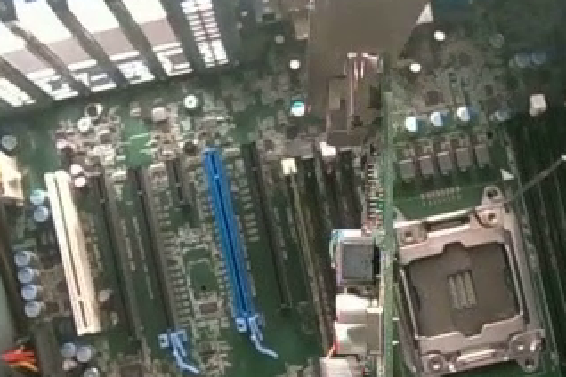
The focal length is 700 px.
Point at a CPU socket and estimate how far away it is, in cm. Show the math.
Pixel: (470, 312)
Opposite edges: (444, 213), (479, 367)
Size in pixels = sqrt((479 - 444)**2 + (367 - 213)**2) = 158 px
Actual size ~ 8.5 cm
Distance = focal length * actual size / size in pixels = 700 * 8.5 / 158 = 37.7 cm
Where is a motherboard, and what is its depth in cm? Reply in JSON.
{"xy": [202, 244], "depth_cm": 37.7}
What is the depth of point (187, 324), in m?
0.375
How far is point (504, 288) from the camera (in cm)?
37.8
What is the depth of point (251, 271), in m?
0.375
